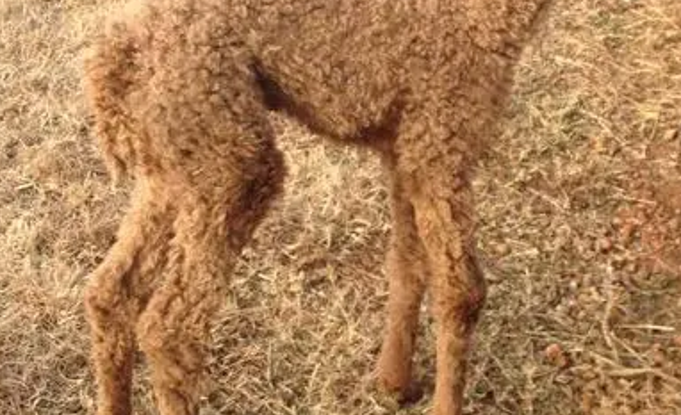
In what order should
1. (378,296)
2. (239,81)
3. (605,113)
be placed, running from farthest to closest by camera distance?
(605,113)
(378,296)
(239,81)

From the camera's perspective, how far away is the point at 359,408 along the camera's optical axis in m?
3.73

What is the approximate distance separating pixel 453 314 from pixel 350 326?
0.86 m

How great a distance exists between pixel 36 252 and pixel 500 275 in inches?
74.7

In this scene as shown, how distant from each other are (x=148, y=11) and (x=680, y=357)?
2.25 meters

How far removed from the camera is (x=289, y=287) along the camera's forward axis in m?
4.26

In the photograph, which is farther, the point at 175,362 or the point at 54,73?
the point at 54,73

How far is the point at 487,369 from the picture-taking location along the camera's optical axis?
3.87 m

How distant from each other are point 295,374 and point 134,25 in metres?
1.50

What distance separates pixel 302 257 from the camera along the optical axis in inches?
174

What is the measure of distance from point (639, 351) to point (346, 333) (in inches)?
41.1

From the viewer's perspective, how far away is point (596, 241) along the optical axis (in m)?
4.42

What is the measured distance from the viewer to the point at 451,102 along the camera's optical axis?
306 centimetres

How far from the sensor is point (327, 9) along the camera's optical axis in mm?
2934

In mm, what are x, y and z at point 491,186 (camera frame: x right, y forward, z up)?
(649, 4701, 94)

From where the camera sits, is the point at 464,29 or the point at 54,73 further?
the point at 54,73

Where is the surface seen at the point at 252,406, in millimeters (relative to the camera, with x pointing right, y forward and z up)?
(-303, 3766, -681)

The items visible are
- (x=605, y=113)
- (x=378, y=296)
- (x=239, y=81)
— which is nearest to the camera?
(x=239, y=81)

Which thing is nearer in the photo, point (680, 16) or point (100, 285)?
point (100, 285)

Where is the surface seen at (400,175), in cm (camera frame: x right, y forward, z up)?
(18, 326, 10)

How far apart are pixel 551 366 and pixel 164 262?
4.83 feet

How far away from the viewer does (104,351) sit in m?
3.30

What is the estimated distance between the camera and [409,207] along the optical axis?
341 centimetres
